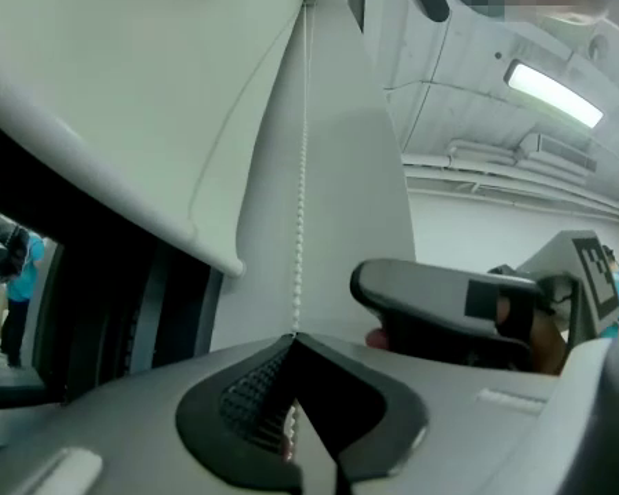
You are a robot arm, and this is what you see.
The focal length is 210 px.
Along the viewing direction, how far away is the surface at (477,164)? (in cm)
158.1 centimeters

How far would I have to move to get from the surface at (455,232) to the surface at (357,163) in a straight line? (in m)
2.273 meters

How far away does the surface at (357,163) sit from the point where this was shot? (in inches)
11.0 inches

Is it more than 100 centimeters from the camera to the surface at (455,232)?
yes

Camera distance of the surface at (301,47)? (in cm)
42.4 centimeters

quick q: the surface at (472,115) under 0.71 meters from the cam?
no

